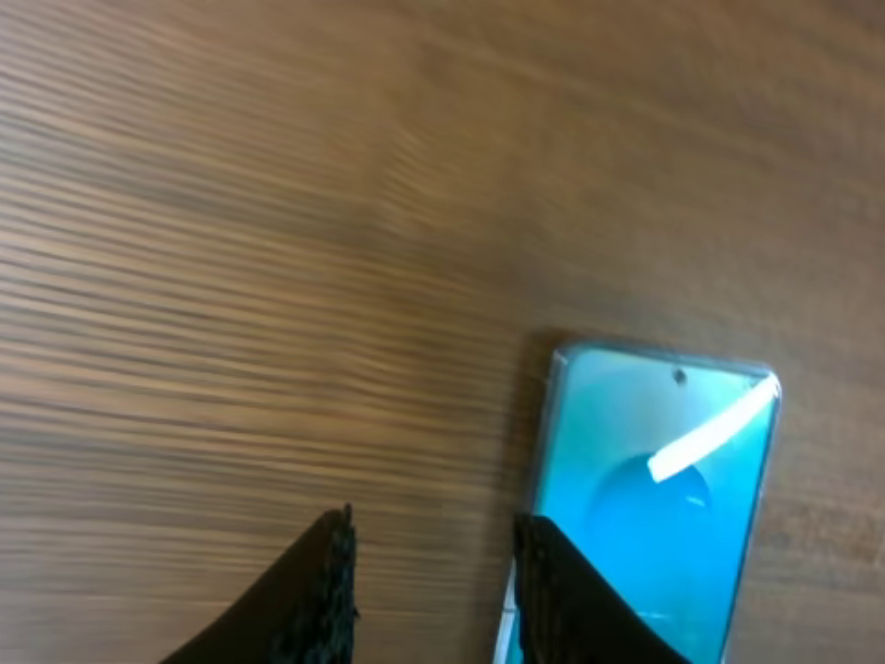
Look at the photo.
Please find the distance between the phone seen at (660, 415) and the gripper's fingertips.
about 8.4 centimetres
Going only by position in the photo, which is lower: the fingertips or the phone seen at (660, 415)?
the fingertips
